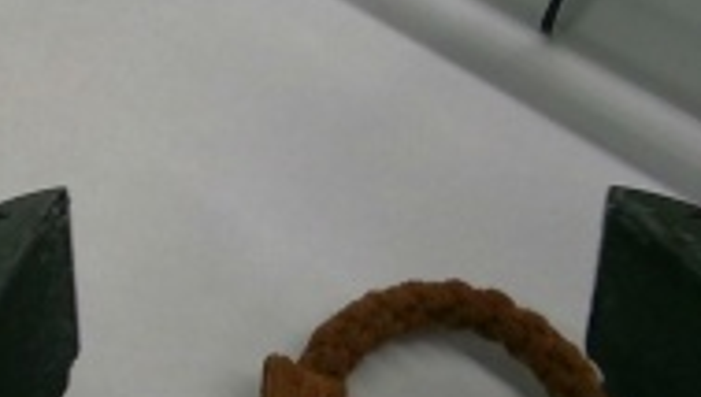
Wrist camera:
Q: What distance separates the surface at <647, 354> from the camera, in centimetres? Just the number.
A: 9
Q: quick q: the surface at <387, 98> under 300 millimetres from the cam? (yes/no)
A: yes
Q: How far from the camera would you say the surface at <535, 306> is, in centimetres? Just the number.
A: 14
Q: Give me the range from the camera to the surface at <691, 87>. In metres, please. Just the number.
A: 0.16
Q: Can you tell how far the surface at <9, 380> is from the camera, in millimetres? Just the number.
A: 70
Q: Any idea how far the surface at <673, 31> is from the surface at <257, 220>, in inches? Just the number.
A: 4
